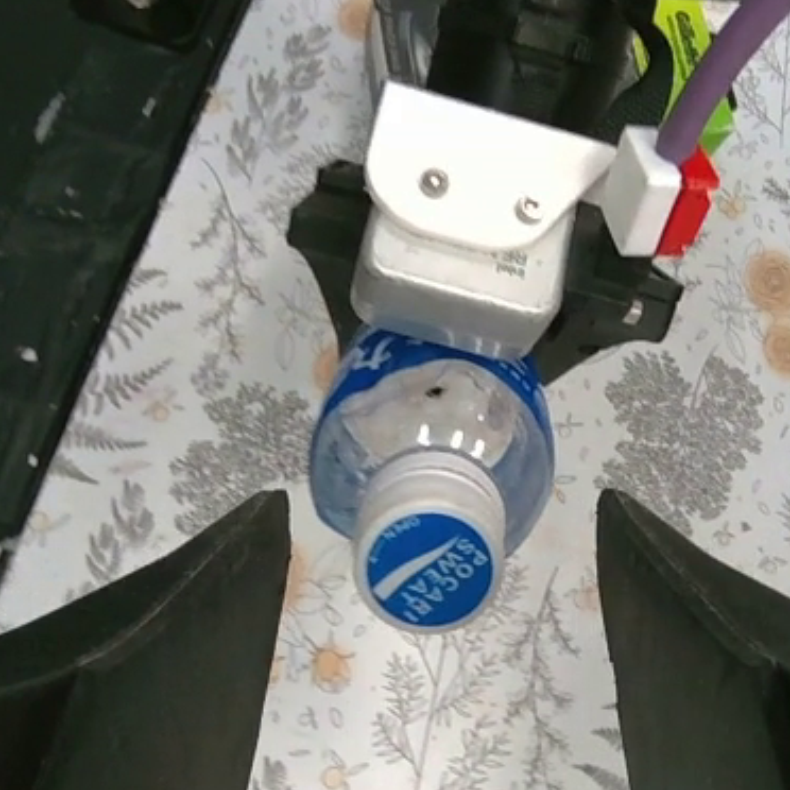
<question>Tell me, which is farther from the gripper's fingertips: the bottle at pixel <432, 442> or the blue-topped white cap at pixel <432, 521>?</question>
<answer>the bottle</answer>
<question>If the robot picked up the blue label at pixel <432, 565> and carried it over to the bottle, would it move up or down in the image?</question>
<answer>up</answer>
